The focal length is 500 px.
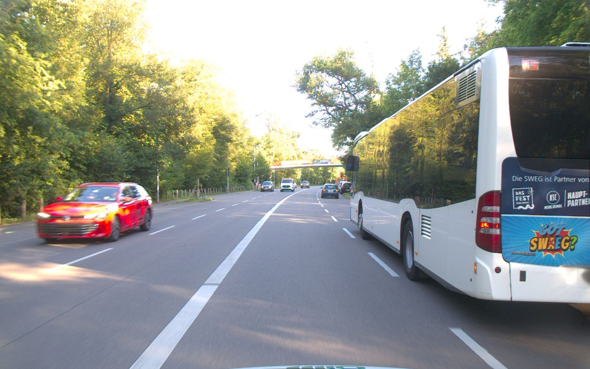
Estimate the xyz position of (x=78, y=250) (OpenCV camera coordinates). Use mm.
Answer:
(-4996, 1484, 11184)

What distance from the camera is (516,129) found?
171 inches

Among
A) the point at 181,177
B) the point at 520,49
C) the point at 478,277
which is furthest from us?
the point at 181,177

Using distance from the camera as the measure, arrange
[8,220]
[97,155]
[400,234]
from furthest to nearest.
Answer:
[97,155], [8,220], [400,234]

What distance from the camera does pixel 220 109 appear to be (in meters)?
70.3

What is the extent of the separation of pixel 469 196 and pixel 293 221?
14.4m

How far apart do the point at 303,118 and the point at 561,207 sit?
176ft

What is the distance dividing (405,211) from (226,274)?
3232 millimetres

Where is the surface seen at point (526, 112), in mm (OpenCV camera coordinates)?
(1967, -568, 4307)

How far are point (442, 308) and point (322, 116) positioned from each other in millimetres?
54922

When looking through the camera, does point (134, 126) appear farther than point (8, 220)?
Yes

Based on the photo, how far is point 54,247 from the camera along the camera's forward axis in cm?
1177

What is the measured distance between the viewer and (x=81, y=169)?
2831cm

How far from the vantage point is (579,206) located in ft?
13.8

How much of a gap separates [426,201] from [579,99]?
3.24 m

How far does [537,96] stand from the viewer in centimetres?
425

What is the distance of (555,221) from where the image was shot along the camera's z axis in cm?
423

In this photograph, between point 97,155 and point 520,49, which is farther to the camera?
point 97,155

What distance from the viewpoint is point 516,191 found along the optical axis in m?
4.34

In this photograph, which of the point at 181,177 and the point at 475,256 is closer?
the point at 475,256

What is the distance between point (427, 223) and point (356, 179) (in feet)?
27.7

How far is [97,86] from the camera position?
32.0 m

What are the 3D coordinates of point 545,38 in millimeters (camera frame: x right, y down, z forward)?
(2117, -1176, 4273)
